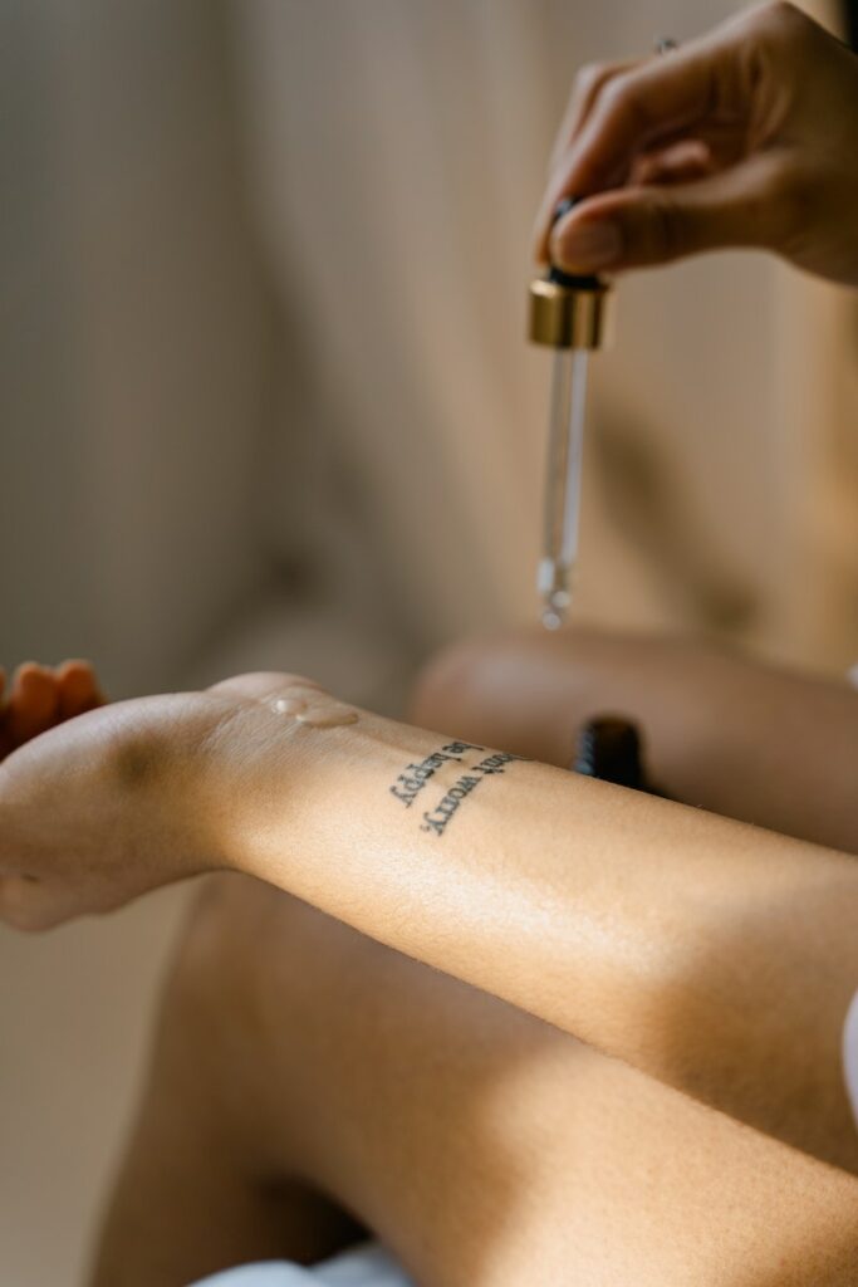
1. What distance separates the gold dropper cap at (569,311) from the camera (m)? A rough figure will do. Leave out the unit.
0.41
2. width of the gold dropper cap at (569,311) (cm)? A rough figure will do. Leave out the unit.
2
